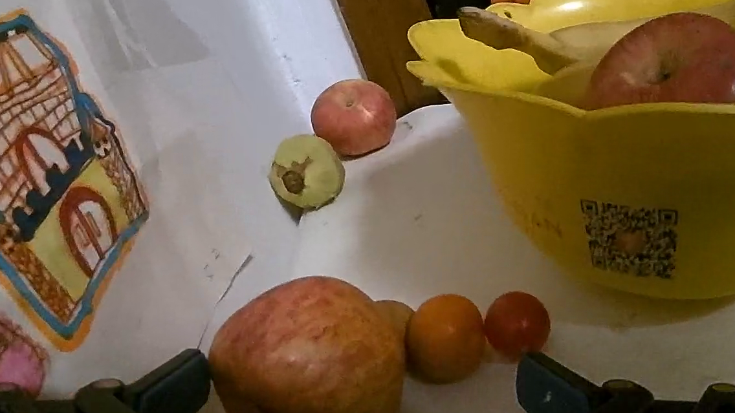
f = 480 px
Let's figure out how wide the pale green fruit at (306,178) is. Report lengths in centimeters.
For the pale green fruit at (306,178), the width is 5.1 cm.
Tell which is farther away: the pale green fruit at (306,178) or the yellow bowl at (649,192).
Measured from the camera, the farther of the pale green fruit at (306,178) and the yellow bowl at (649,192) is the pale green fruit.
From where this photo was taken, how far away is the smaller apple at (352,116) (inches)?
In camera coordinates, the smaller apple at (352,116) has a depth of 14.2 in.
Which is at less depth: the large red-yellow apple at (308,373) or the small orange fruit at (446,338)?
In the depth comparison of the large red-yellow apple at (308,373) and the small orange fruit at (446,338), the closer one is the large red-yellow apple.
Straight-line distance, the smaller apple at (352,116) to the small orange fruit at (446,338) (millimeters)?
From the smaller apple at (352,116) to the small orange fruit at (446,338) it is 240 mm.
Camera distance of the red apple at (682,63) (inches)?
The distance between the lens and the red apple at (682,63) is 4.1 in.
